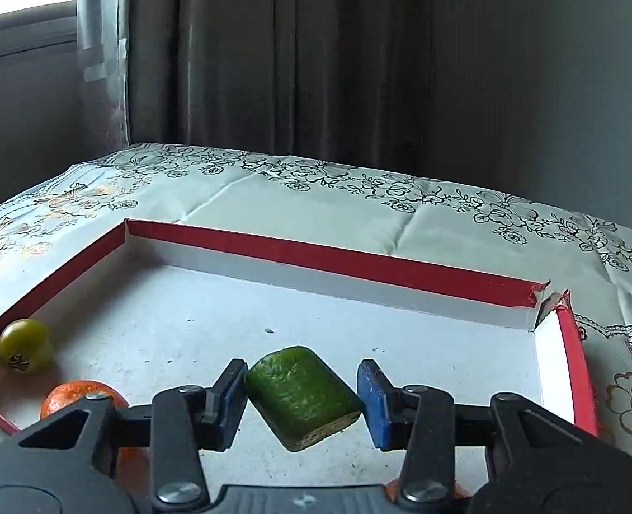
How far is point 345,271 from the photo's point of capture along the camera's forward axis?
10.70 inches

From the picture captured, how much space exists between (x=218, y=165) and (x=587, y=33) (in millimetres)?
903

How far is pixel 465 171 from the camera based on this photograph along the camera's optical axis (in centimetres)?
112.4

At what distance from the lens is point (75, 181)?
1.630 ft

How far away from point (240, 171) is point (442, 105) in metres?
0.83

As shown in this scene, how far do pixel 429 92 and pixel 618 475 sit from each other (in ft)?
4.02

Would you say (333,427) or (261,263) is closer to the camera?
(333,427)

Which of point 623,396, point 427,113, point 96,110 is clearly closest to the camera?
point 623,396

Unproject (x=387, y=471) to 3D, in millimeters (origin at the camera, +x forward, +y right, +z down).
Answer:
(170, 33, 97)

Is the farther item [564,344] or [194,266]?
[194,266]

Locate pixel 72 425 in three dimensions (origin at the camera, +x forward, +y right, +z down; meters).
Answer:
(0.074, -0.053, 0.036)

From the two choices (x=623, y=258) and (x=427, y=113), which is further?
(x=427, y=113)

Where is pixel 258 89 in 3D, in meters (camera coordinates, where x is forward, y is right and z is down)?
(0.780, -0.113, -0.333)

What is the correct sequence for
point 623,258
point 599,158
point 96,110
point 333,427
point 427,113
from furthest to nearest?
point 427,113, point 599,158, point 96,110, point 623,258, point 333,427

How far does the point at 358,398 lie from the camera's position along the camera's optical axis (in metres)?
0.11

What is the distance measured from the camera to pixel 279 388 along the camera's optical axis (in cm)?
11.3

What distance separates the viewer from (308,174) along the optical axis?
0.50 metres

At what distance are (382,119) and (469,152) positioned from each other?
0.856 ft

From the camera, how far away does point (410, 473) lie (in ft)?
0.20

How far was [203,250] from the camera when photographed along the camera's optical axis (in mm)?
294

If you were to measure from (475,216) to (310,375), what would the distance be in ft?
1.14

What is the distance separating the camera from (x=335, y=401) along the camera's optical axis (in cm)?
11.1

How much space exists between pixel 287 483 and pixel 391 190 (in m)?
0.36
